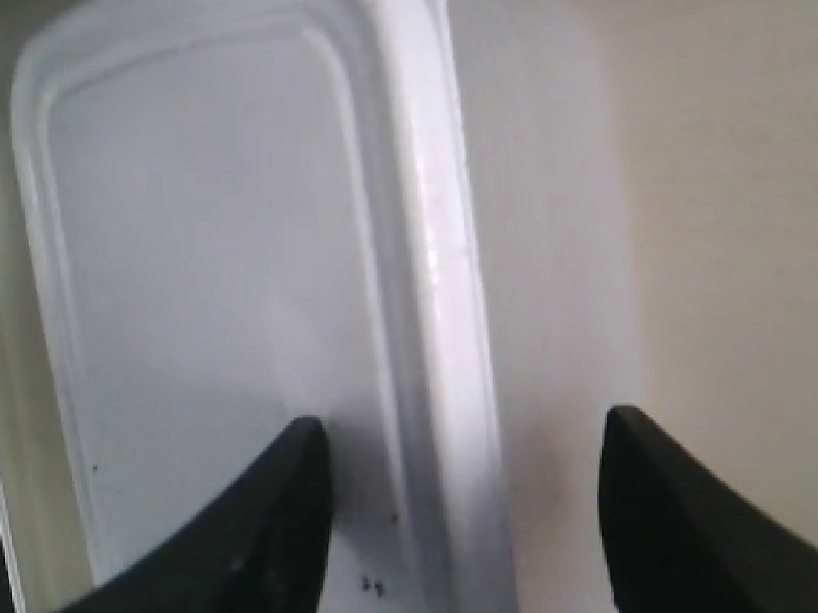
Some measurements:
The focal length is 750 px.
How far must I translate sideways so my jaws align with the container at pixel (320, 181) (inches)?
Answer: Left: 0.8 in.
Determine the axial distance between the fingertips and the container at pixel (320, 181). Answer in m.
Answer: 0.009 m.
